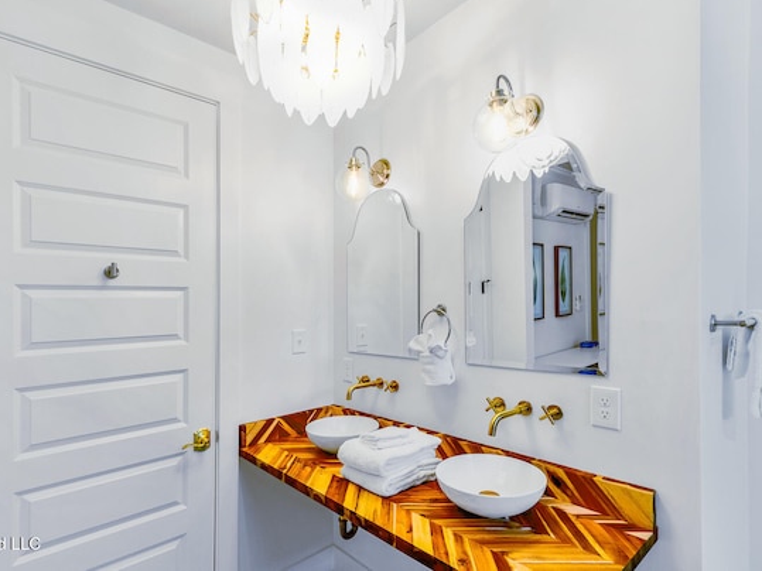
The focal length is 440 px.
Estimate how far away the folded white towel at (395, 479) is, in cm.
142.4
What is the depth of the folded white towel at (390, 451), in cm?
144.5
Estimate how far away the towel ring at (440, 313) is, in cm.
171.5
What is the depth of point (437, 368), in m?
1.611
